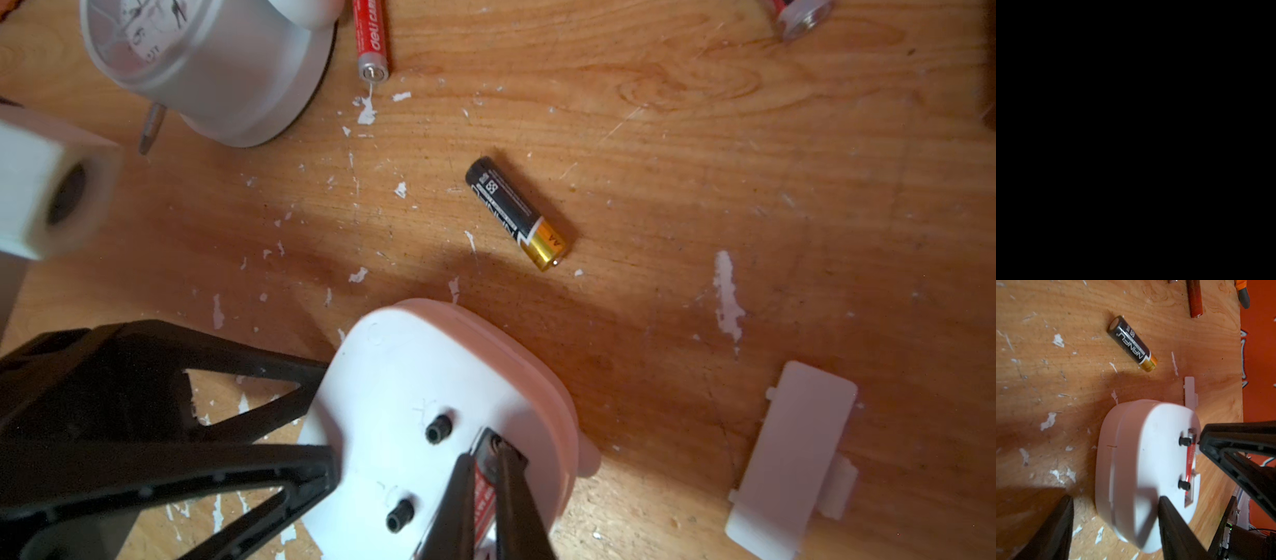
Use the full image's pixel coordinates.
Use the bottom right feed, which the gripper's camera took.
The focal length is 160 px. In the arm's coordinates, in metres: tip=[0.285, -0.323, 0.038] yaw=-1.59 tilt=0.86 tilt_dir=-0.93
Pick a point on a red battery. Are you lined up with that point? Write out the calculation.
Red battery: at (1190, 459)
Where the gripper would land if it went straight down: (1117, 504)
Gap right in the picture ≈ 0.058 m
Gap up in the picture ≈ 0.019 m
Picture right, in the arm's axes = (cos(yaw), sin(yaw)) = (cos(-1.59), sin(-1.59)) = (-0.019, -1.000)
Picture up, in the arm's axes = (-sin(yaw), cos(yaw)) = (1.000, -0.019)
Move = gap right * picture right + gap up * picture up = 0.058 * (-0.019, -1.000) + 0.019 * (1.000, -0.019) = (0.018, -0.058) m
Goal = tip + move = (0.285, -0.323) + (0.018, -0.058) = (0.303, -0.381) m
Length of the move = sqrt(0.018^2 + (-0.058)^2) = 0.061 m
Lined up (within 0.02 m)? 0.061 >= 0.02, so no
